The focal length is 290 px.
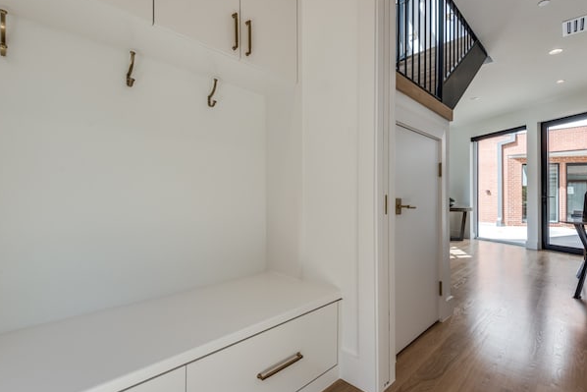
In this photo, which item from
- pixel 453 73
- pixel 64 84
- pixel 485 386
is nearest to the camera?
pixel 64 84

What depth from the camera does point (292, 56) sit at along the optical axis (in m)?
1.65

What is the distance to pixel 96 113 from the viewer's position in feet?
4.26

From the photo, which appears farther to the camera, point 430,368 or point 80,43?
point 430,368

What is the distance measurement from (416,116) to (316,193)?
2.89ft

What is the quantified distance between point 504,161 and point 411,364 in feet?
19.5

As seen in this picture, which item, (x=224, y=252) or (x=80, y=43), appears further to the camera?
(x=224, y=252)

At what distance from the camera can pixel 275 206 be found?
1884mm

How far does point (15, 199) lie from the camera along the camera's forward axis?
3.72 feet

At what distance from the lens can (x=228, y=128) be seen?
1.75m

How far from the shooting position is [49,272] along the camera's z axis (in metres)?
1.20

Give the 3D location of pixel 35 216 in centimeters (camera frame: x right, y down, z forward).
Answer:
(-100, 8, 117)

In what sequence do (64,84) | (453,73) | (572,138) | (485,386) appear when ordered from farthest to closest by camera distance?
(572,138) → (453,73) → (485,386) → (64,84)

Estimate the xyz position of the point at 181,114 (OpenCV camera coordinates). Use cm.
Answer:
(-58, -43, 155)

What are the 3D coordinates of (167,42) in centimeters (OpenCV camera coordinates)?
(-54, -66, 127)

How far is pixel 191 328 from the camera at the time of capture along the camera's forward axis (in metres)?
1.14

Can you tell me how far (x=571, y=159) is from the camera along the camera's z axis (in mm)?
4769

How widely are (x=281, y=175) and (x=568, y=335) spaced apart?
2.27m

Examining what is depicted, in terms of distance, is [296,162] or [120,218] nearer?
[120,218]

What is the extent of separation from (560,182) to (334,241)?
5502 mm

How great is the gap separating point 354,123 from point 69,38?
1.29m

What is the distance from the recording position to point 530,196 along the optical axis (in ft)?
17.4

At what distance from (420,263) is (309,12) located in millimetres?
1737
